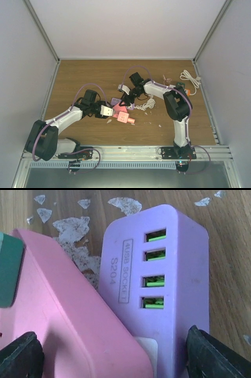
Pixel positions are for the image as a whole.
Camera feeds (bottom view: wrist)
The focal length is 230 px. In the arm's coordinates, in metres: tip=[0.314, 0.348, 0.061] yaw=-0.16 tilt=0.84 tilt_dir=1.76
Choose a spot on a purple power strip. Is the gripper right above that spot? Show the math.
Purple power strip: at (167, 270)
Where the gripper would land: (115, 344)
Error right in the picture ≈ 0.023 m
Error up in the picture ≈ 0.030 m
Picture right, in the arm's axes = (cos(yaw), sin(yaw)) = (cos(-0.16), sin(-0.16)) = (0.987, -0.159)
Picture up, in the arm's axes = (-sin(yaw), cos(yaw)) = (0.159, 0.987)
Move = error right · picture right + error up · picture up = 0.023 · (0.987, -0.159) + 0.030 · (0.159, 0.987) = (0.027, 0.026) m
New position = tip + move = (0.314, 0.348) + (0.027, 0.026) = (0.341, 0.374) m
Distance to move = √(0.027² + 0.026²) = 0.037 m
Lined up (within 0.02 m)? 0.037 ≥ 0.02, so no
